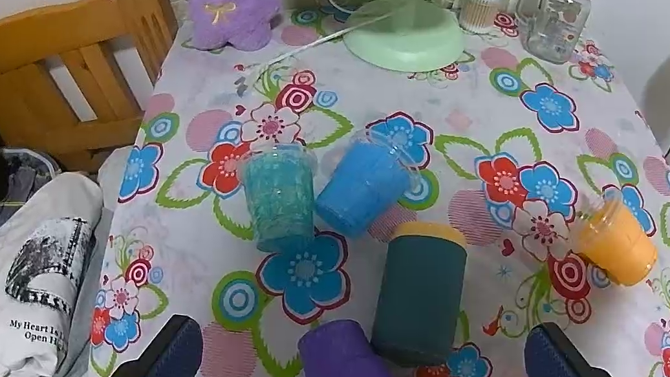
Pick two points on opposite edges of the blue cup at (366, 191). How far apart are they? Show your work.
Real size ≈ 5.9 cm
Opposite edges: (337, 166), (388, 209)
Size in pixels = √((388 - 337)² + (209 - 166)²) = 67 px
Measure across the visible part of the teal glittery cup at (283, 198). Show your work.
Real size ≈ 6.1 cm
Opposite edges: (245, 198), (314, 198)
Size in pixels = 314 - 245 = 69 px
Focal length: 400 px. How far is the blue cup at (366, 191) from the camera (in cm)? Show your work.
Depth = focal length × real size / size in pixels = 400 × 5.9 / 67 = 35.2 cm
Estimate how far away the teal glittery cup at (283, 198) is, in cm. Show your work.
Depth = focal length × real size / size in pixels = 400 × 6.1 / 69 = 35.4 cm
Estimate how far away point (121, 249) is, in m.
0.359
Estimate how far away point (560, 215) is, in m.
0.391
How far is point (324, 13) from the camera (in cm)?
57.2
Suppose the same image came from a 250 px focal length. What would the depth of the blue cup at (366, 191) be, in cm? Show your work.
Depth = focal length × real size / size in pixels = 250 × 5.9 / 67 = 22.0 cm
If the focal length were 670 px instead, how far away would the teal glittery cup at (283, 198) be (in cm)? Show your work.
Depth = focal length × real size / size in pixels = 670 × 6.1 / 69 = 59.2 cm
